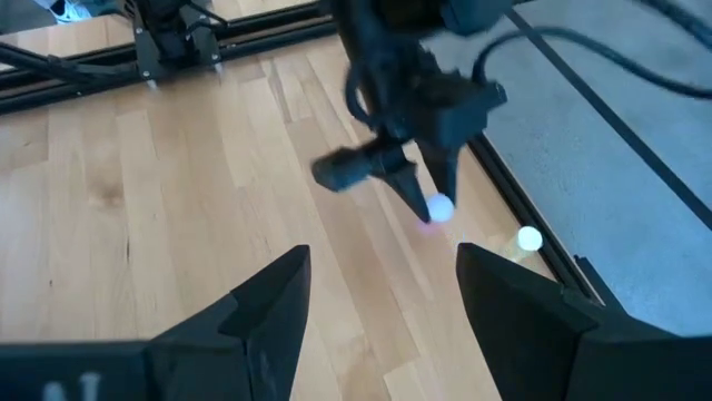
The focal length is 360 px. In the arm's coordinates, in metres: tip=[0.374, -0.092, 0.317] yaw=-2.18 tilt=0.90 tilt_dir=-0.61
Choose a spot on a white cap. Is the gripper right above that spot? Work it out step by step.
White cap: pixel (530, 241)
Where the gripper would land: (364, 368)
Error right in the image ~ 0.184 m
Error up in the image ~ 0.123 m
Image right, in the arm's axes = (cos(yaw), sin(yaw)) = (cos(-2.18), sin(-2.18)) = (-0.572, -0.820)
Image up, in the arm's axes = (-sin(yaw), cos(yaw)) = (0.820, -0.572)
Move = error right * image right + error up * image up = 0.184 * (-0.572, -0.820) + 0.123 * (0.820, -0.572) = (-0.004, -0.221) m
Goal = tip + move = (0.374, -0.092) + (-0.004, -0.221) = (0.370, -0.313) m
Length of the move = sqrt((-0.004)**2 + (-0.221)**2) = 0.221 m
Lined up (within 0.02 m)? 0.221 >= 0.02, so no
